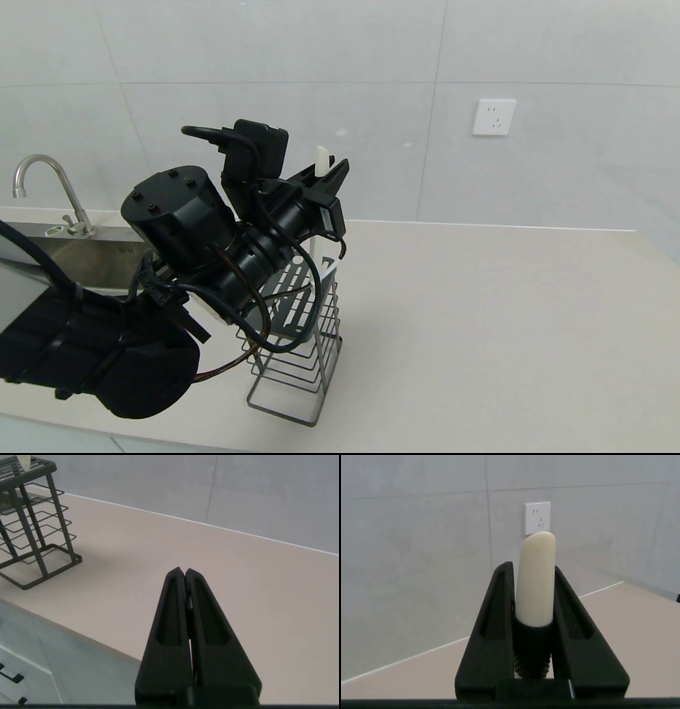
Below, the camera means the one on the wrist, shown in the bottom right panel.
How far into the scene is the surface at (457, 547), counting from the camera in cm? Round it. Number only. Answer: 46
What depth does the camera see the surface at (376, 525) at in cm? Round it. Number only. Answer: 37
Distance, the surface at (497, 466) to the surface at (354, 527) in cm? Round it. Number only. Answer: 26
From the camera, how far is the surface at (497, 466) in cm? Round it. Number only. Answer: 43
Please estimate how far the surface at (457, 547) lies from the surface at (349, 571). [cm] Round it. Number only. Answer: 19
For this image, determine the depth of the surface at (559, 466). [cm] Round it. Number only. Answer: 50
